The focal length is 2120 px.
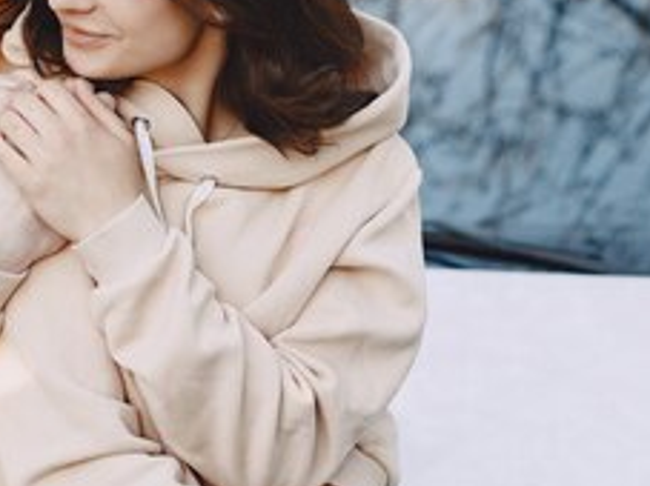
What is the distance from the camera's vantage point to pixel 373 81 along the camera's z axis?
212 centimetres

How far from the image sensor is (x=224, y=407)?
1.92 metres

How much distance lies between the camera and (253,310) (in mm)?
2000

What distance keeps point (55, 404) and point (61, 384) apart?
2 cm

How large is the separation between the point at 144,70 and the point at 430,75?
137 centimetres

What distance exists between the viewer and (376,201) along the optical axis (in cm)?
206

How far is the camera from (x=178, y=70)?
2.11m

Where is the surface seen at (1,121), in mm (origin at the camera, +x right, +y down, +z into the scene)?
(-311, -117, 2032)

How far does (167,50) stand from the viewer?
205 centimetres

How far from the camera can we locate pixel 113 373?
6.51 ft

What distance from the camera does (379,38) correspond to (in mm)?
2181

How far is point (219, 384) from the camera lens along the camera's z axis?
1908 millimetres

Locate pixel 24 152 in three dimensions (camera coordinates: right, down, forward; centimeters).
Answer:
(-28, -8, 198)

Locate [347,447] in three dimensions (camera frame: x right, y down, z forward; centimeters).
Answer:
(2, 20, 204)
